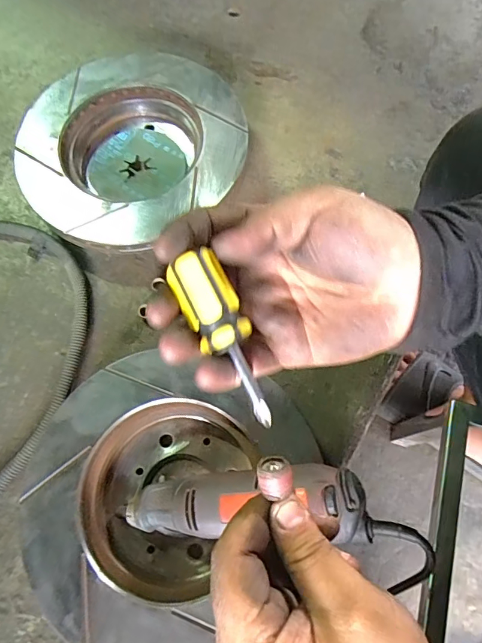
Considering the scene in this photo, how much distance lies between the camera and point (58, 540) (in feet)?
1.203

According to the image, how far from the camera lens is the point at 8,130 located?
0.565m

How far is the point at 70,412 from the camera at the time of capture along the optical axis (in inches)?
15.60

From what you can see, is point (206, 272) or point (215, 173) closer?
point (206, 272)

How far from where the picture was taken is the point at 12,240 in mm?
507

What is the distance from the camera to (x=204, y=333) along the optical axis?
193 millimetres

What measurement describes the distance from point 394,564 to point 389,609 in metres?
0.503

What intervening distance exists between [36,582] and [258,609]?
10.89 inches

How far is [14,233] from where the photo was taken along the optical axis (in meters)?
0.506

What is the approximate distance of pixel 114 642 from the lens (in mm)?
339

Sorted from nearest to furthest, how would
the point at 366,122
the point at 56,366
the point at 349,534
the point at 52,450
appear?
the point at 349,534
the point at 52,450
the point at 56,366
the point at 366,122

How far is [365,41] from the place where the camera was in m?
0.589

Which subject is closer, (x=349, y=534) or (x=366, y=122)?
(x=349, y=534)

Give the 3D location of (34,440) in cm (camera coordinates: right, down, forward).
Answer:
(-20.0, 11.5, 43.2)

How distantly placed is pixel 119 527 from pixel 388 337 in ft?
1.024

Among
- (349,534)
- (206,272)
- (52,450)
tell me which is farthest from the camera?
(52,450)

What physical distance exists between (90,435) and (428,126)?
51.3 cm

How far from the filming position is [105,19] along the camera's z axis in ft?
2.064

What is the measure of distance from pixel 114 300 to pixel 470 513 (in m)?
0.554

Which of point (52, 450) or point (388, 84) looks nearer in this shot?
point (52, 450)

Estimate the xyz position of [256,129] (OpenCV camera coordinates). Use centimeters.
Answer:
(1.9, -23.5, 54.6)

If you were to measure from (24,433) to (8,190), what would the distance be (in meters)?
0.292

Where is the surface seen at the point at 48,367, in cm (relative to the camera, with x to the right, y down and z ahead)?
(-19.8, 4.7, 46.0)
